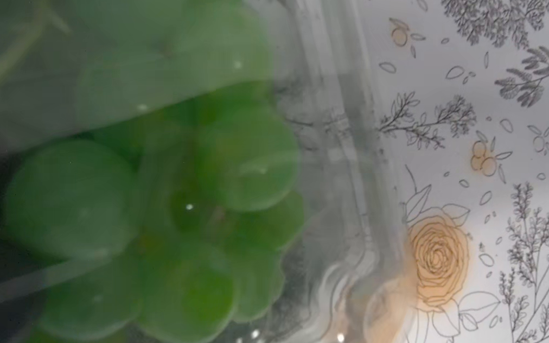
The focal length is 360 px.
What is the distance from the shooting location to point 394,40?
0.497 feet

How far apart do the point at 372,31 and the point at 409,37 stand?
0.061ft

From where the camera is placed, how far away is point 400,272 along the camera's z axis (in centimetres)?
14.8

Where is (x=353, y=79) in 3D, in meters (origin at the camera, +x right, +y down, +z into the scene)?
(0.033, -0.035, 0.146)

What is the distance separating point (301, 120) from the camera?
14.0 cm

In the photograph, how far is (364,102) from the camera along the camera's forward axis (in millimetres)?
147

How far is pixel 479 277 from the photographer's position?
15.8 centimetres

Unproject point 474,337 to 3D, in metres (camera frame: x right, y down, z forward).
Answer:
(0.095, 0.074, 0.156)

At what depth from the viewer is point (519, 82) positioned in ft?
0.553

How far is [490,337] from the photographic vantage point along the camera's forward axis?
0.158 metres

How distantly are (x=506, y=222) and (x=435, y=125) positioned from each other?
0.061 m

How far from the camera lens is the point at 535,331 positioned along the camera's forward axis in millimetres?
166

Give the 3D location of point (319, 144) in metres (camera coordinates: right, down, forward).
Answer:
(0.019, -0.010, 0.142)

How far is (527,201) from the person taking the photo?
0.549 ft

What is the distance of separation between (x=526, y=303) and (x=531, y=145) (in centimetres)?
7.7
